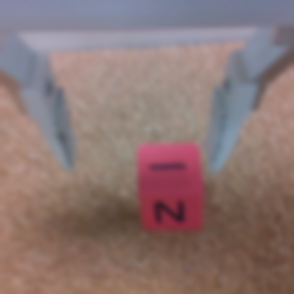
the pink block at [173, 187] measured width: 34 mm
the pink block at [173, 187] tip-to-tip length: 48 mm
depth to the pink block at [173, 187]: 197 mm
